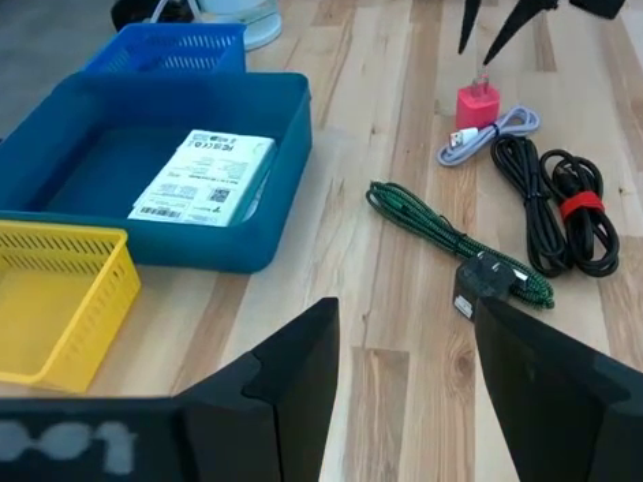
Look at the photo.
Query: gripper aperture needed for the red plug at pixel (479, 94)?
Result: 1.5 in
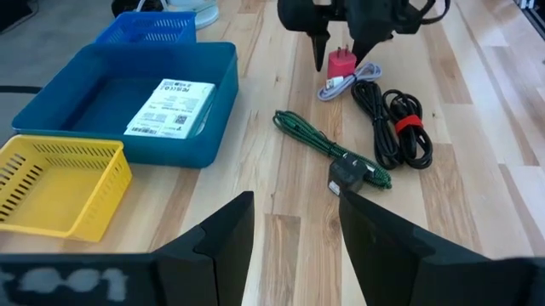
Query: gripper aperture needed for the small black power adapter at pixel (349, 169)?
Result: 1.8 in
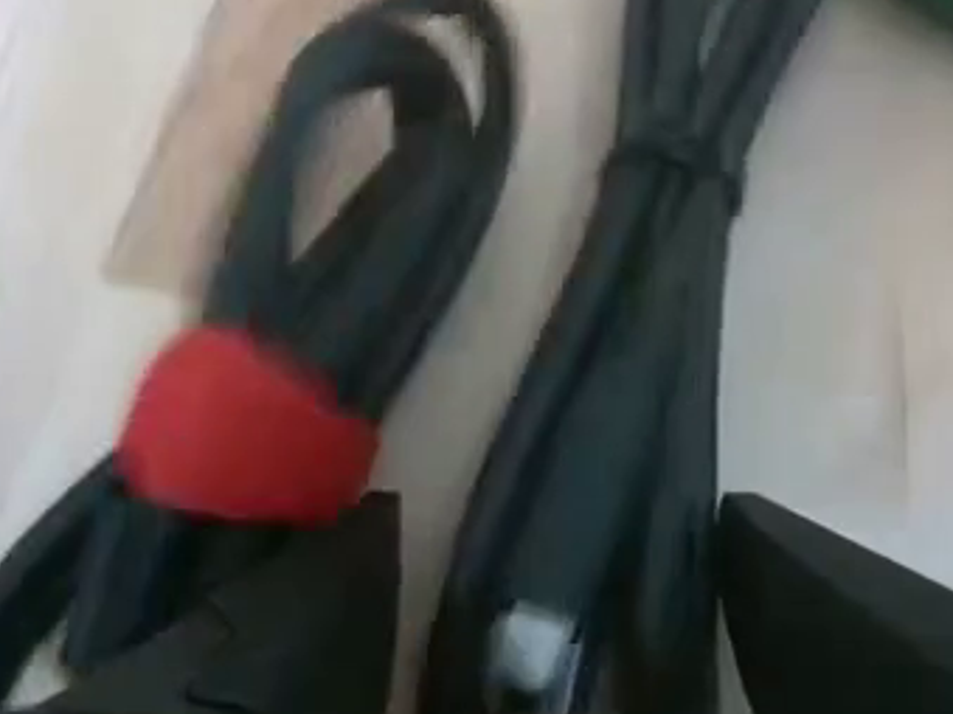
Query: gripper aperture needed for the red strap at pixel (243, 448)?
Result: 0.7 in
